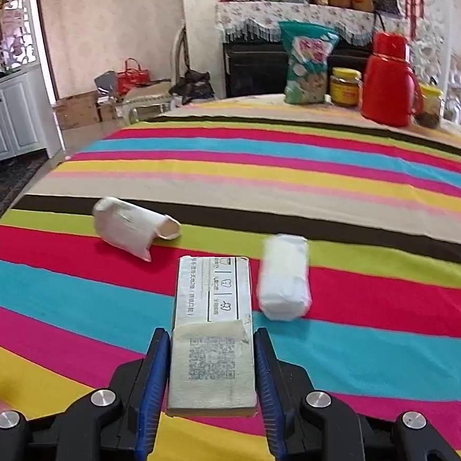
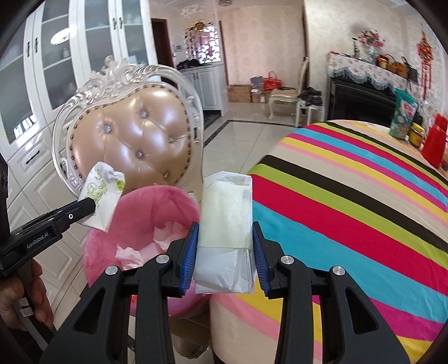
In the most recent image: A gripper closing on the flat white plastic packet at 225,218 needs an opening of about 1.4 in.
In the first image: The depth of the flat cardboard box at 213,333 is 4.6 in.
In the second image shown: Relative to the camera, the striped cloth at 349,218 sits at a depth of 9.9 in.
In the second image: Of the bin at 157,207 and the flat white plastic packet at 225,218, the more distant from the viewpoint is the bin.
